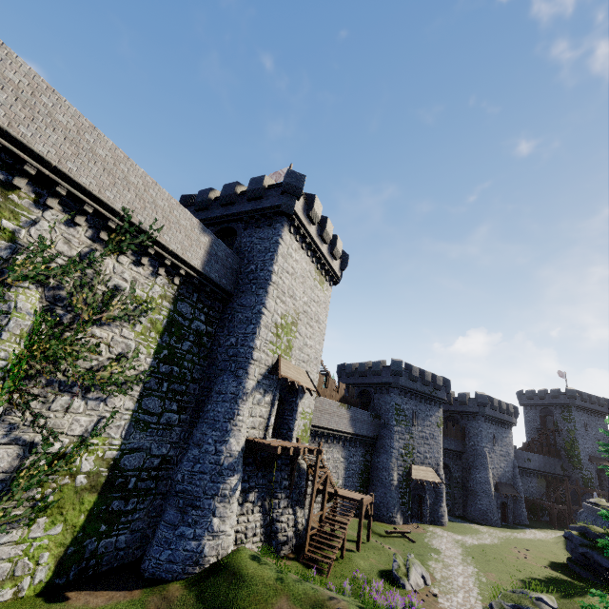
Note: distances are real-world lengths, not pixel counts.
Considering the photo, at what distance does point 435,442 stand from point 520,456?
25832 millimetres

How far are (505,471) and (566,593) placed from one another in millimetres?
31393

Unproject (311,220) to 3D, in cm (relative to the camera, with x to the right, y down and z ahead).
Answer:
(53, -628, 2272)

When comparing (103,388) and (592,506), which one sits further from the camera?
(592,506)

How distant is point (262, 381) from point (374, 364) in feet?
81.1

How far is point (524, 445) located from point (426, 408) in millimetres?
30822

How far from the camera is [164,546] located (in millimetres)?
13094

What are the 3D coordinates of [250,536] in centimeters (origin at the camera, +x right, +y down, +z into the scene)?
(-288, 1241, 1631)

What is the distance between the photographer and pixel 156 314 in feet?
49.2

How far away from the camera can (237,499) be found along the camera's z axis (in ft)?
51.0

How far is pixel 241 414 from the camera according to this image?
16.0m

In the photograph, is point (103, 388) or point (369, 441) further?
point (369, 441)

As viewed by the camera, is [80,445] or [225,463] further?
[225,463]

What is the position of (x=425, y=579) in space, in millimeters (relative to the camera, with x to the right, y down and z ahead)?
(7421, 16850, 18625)

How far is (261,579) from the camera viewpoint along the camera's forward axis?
41.5ft

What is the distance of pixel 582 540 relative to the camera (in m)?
27.6

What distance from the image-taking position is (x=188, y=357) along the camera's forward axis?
1678cm

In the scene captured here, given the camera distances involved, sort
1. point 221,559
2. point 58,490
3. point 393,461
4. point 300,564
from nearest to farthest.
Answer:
point 58,490 → point 221,559 → point 300,564 → point 393,461

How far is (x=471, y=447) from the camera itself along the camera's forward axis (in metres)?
45.9

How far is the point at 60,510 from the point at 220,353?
358 inches

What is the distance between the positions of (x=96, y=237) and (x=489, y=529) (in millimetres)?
50969

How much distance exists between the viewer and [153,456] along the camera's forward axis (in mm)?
14766

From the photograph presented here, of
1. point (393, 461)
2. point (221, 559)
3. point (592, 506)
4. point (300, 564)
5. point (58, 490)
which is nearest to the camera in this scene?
point (58, 490)
